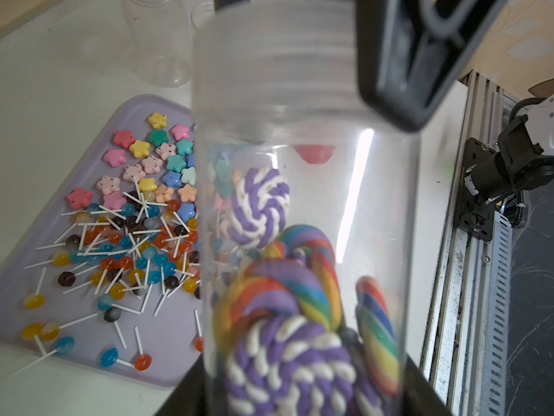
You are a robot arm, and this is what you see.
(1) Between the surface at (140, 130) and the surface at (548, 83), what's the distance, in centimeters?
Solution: 82.4 cm
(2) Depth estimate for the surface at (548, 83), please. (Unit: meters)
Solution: 0.506 m
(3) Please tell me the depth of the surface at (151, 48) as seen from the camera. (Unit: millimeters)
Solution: 359 mm
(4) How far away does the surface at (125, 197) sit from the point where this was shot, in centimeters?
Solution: 33.8 cm
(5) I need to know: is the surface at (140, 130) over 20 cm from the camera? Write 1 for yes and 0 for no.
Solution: 1
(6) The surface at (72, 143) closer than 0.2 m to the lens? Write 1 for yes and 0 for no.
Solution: 0
